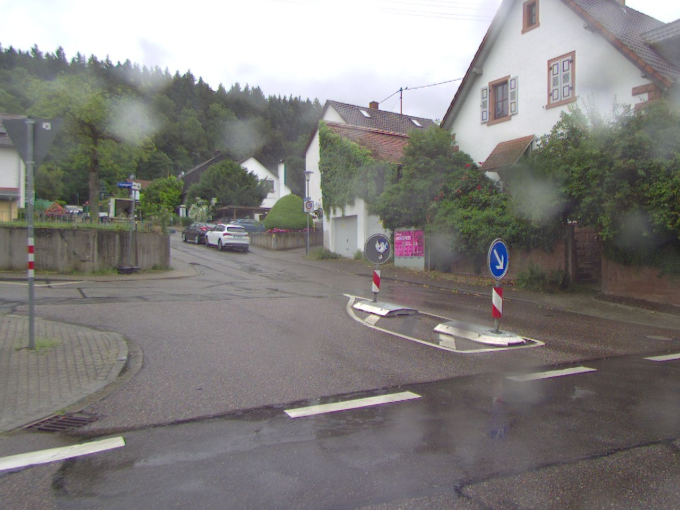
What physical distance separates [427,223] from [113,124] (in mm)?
13331

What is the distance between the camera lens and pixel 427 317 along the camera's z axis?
365 inches

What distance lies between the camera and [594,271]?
55.1 feet

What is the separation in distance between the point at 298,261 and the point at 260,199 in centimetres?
3614

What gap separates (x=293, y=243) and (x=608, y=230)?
2206cm

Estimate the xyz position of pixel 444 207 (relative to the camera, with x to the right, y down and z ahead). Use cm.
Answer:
(387, -171, 1931)

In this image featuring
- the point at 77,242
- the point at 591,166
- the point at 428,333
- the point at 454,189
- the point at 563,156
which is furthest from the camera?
the point at 454,189

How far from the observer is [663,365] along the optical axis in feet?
44.0

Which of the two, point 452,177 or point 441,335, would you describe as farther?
point 452,177

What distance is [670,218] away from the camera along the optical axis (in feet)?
39.0

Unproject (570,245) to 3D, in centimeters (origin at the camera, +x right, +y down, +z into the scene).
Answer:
(710, -29, 1598)

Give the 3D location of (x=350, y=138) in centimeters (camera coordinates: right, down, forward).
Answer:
(50, -564, 2617)

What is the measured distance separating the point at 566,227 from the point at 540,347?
8.74 meters

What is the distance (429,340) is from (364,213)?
17608 millimetres

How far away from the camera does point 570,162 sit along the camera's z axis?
1365 centimetres

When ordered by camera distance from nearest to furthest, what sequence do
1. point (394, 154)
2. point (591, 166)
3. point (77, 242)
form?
1. point (591, 166)
2. point (77, 242)
3. point (394, 154)

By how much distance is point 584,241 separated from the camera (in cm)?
1702

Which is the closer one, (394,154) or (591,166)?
(591,166)

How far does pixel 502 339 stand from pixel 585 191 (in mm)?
6274

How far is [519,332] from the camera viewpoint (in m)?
8.70

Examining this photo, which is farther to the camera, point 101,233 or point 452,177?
point 452,177

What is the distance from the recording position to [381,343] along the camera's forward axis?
38.2 feet

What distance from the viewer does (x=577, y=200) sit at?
13060 millimetres
